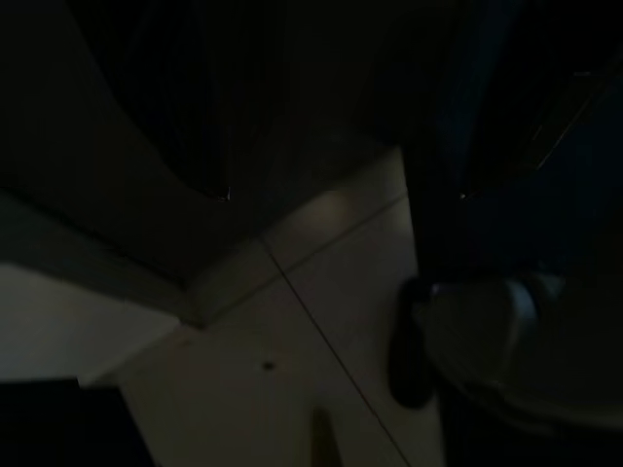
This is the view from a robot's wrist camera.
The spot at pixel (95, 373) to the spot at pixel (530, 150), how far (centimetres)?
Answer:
68.8
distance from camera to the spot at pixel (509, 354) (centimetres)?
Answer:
24.3
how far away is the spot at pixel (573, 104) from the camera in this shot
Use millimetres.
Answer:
71
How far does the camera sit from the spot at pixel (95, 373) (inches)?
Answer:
23.6
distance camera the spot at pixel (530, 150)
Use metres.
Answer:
0.082
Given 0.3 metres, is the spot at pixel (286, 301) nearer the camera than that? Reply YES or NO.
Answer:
NO
